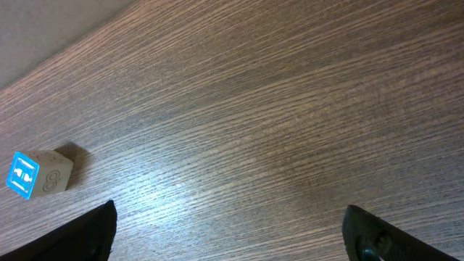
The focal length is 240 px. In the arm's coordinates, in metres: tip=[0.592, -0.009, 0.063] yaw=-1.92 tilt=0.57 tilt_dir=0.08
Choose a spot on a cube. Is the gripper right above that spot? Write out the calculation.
Cube: pixel (40, 169)
Going straight down, the gripper lands at: (256, 188)
Gap right in the picture ≈ -0.160 m
Gap up in the picture ≈ 0.011 m
Picture right, in the arm's axes = (cos(yaw), sin(yaw)) = (cos(-1.92), sin(-1.92)) = (-0.342, -0.940)
Picture up, in the arm's axes = (-sin(yaw), cos(yaw)) = (0.940, -0.342)
Move = gap right × picture right + gap up × picture up = -0.160 × (-0.342, -0.940) + 0.011 × (0.940, -0.342) = (0.065, 0.147) m
New position = tip + move = (0.592, -0.009) + (0.065, 0.147) = (0.657, 0.138) m
Length of the move = √(0.065² + 0.147²) = 0.161 m
Lined up (within 0.02 m)? 0.161 ≥ 0.02, so no
